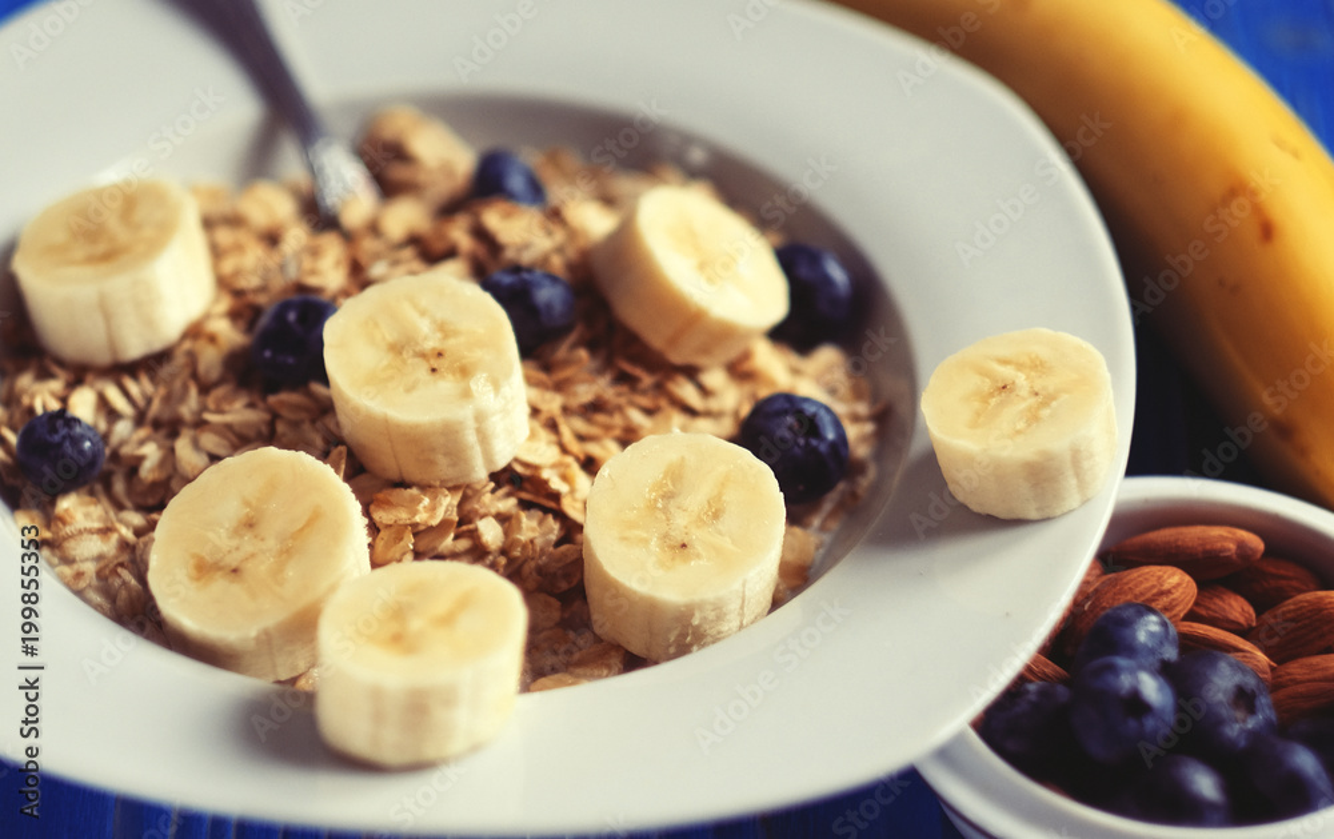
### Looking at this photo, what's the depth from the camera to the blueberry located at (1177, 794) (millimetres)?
Roughly 243 mm from the viewpoint.

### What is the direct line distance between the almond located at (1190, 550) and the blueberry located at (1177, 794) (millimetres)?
roughly 43 mm

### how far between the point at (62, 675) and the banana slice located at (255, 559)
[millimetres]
Roughly 28 mm.

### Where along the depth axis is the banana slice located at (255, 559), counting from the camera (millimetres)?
Somewhere near 245 mm.

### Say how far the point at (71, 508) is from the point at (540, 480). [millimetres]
I'd say 67 mm.

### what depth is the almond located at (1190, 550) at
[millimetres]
Roughly 273 mm.

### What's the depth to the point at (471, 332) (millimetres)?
The point at (471, 332) sits about 267 mm away.

